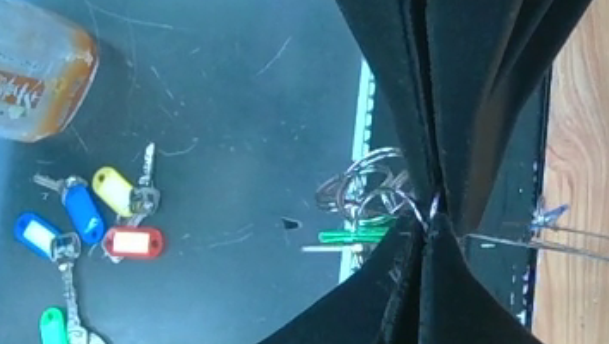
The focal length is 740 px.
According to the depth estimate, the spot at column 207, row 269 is 56.6 centimeters from the camera.
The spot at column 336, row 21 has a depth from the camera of 53.6 centimeters.
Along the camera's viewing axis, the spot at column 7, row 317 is 64.6 centimeters out.
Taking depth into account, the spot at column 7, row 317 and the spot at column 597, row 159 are 47.4 centimeters apart.
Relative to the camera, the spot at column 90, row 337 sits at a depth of 60.5 centimeters.
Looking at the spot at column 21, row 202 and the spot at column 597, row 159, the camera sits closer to the spot at column 597, row 159.
